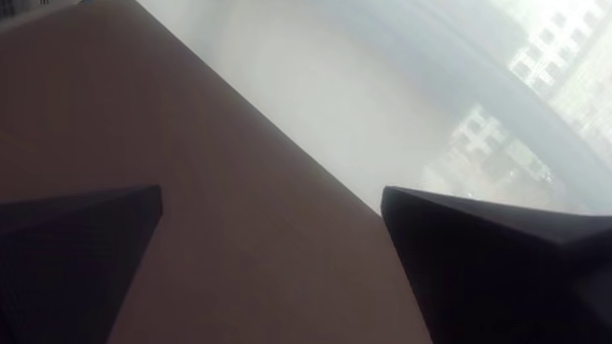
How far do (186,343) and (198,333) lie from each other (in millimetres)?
17

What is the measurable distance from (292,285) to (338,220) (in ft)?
0.383

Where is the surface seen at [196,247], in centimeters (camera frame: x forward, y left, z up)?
(39.6, 12.2, -8.9)

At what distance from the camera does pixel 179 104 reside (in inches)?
19.63

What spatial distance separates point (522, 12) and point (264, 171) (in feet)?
1.417

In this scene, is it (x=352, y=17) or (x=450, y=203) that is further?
(x=352, y=17)

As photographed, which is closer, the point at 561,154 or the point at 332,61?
the point at 561,154

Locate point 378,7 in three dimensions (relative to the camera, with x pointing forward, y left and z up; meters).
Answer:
(0.528, -0.121, 0.256)

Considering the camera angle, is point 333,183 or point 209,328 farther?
point 333,183

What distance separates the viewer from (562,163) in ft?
1.596

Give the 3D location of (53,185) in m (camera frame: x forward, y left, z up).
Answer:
(0.360, 0.299, -0.030)

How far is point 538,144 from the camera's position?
497mm

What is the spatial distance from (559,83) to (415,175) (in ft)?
1.002

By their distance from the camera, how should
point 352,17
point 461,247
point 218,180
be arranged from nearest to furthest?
point 461,247 < point 218,180 < point 352,17

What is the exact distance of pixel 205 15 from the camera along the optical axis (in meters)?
0.729

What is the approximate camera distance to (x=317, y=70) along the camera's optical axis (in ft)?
2.133

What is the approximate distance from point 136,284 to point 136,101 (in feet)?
0.868

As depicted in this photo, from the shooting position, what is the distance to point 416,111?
0.588m

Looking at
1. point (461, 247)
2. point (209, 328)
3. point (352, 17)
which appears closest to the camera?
point (461, 247)

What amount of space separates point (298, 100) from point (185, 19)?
352 millimetres

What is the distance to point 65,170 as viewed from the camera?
376 millimetres

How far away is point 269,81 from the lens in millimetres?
726

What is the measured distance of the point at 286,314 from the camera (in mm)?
389
